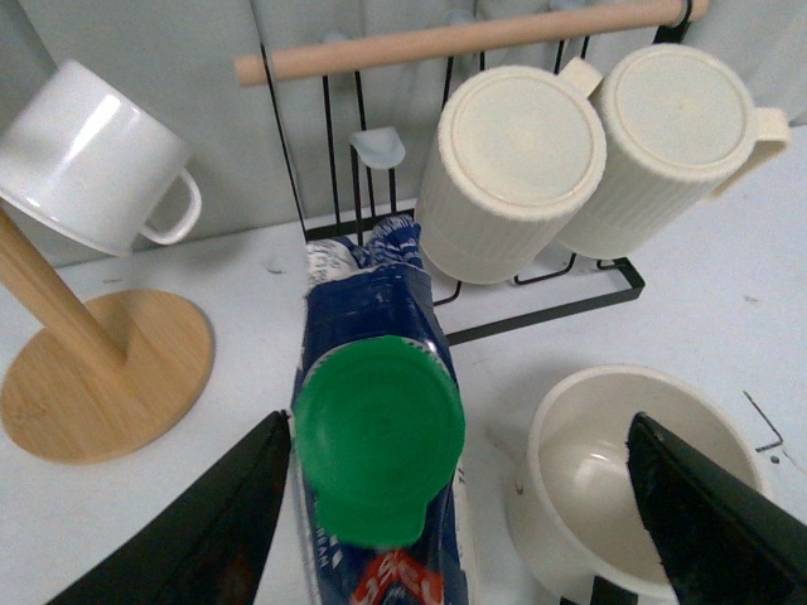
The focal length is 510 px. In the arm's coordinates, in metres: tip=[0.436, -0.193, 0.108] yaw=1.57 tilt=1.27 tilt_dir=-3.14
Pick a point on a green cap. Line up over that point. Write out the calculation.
Green cap: at (378, 454)
Going straight down, the gripper lands at: (447, 416)
Gap right in the picture ~ -0.013 m
Gap up in the picture ~ -0.016 m
Picture right, in the arm's axes = (cos(yaw), sin(yaw)) = (cos(1.57), sin(1.57)) = (0.001, 1.000)
Picture up, in the arm's axes = (-sin(yaw), cos(yaw)) = (-1.000, 0.001)
Move = gap right * picture right + gap up * picture up = -0.013 * (0.001, 1.000) + (-0.016) * (-1.000, 0.001) = (0.016, -0.013) m
Goal = tip + move = (0.436, -0.193) + (0.016, -0.013) = (0.452, -0.206) m
Length of the move = sqrt(0.016**2 + (-0.013)**2) = 0.021 m
Lined up before the move (within 0.02 m)? 0.021 >= 0.02, so no
